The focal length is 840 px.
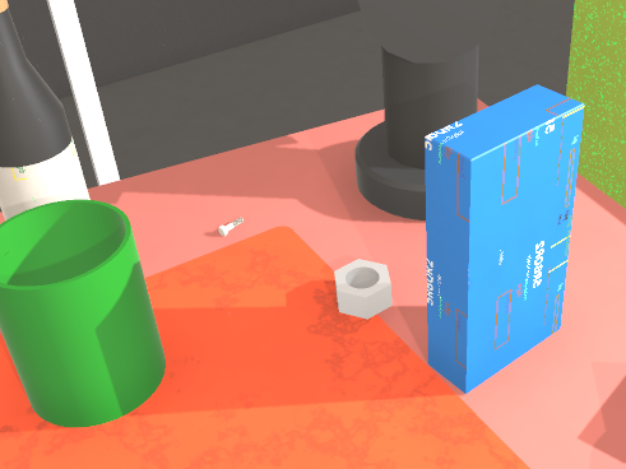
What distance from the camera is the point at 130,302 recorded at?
1.692 feet

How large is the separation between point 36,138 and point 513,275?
1.068 feet

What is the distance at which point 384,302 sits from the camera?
598mm

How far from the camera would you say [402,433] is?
20.08 inches

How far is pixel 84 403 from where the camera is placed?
1.735 ft

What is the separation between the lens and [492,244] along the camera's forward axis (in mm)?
474

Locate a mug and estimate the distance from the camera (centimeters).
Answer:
[77,323], 49.4 centimeters

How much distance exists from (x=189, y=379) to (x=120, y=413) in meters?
0.05

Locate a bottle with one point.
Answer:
(14, 107)

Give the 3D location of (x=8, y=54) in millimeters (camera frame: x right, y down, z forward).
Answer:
(-194, -116, 555)

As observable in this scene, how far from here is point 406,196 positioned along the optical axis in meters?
0.68

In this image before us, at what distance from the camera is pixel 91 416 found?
536mm

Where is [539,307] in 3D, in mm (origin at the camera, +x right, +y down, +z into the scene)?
(148, 48, 540)

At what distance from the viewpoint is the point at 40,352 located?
1.655ft
